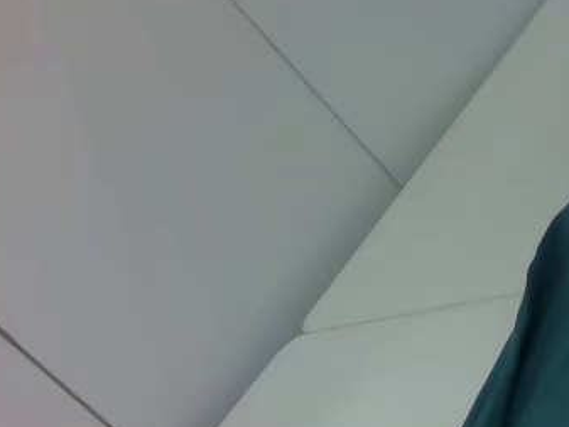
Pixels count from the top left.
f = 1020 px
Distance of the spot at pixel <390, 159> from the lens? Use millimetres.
1098 mm

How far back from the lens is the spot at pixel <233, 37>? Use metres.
1.03 m

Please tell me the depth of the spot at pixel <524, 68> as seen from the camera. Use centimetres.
107 cm

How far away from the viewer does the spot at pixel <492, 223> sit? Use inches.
32 in

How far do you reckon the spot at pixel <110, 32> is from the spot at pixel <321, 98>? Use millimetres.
224 mm

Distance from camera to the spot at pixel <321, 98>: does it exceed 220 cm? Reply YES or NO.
NO

